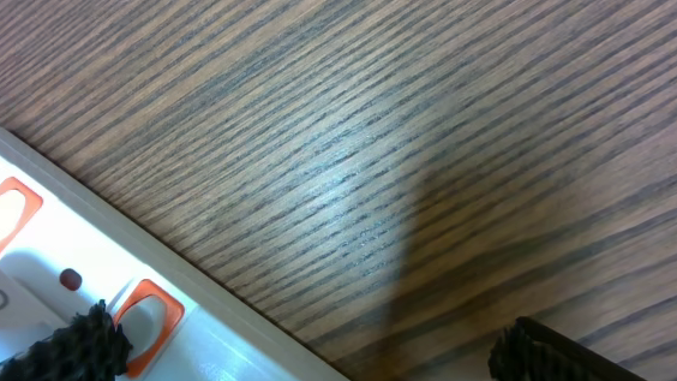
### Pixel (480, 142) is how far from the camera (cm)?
10.8 centimeters

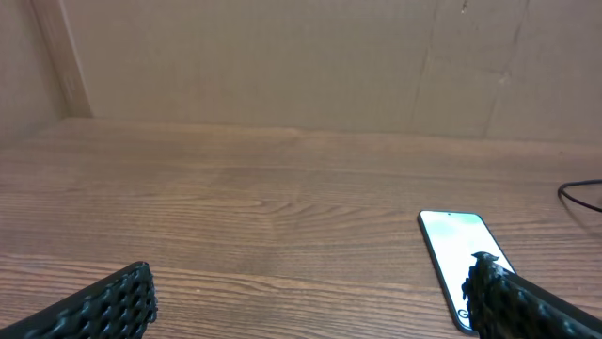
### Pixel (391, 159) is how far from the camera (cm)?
51.9 centimeters

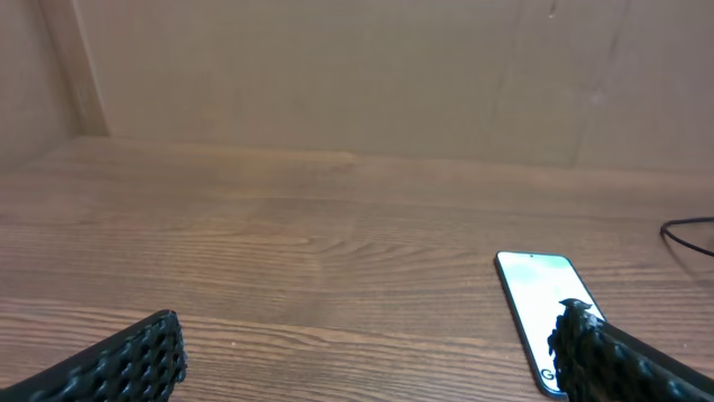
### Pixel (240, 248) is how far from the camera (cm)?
39.1 centimeters

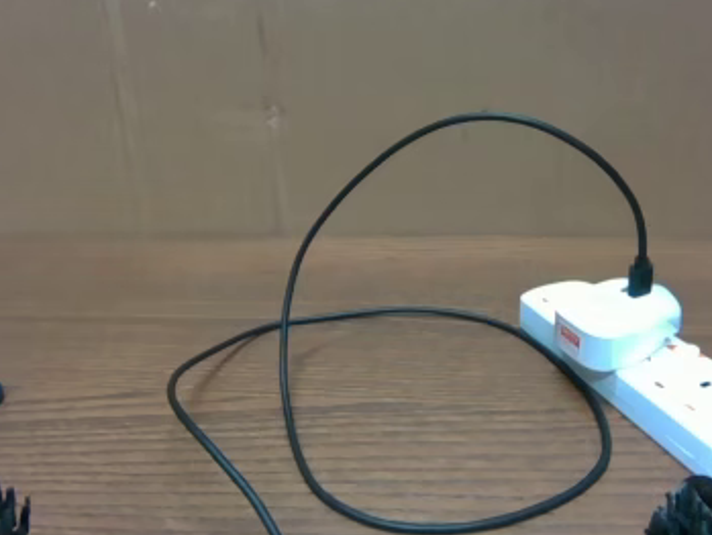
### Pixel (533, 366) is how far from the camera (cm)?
43.3 centimeters

